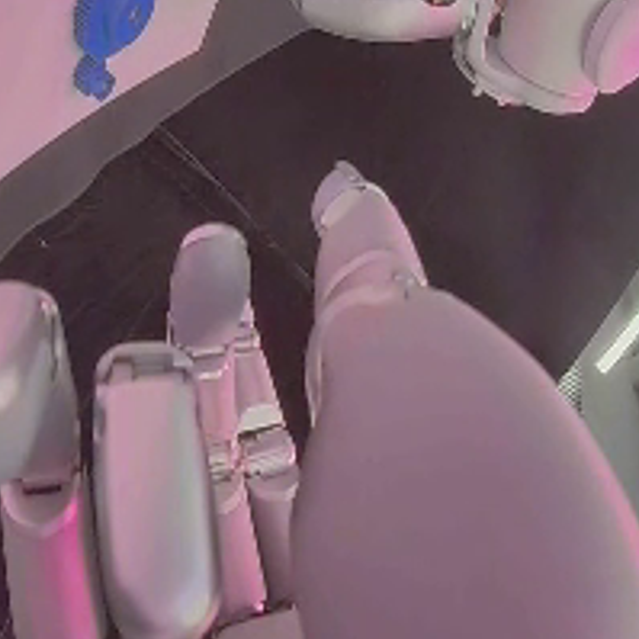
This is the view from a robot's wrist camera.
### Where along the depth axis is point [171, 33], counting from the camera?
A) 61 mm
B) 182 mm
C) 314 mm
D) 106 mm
C)

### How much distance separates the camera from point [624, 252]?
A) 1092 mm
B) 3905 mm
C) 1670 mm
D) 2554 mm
A)

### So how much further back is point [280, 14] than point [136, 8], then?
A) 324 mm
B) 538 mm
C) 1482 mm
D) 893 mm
A)

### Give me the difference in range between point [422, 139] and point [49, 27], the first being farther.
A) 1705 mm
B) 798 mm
B)

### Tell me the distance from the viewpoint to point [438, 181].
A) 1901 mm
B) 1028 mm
B)

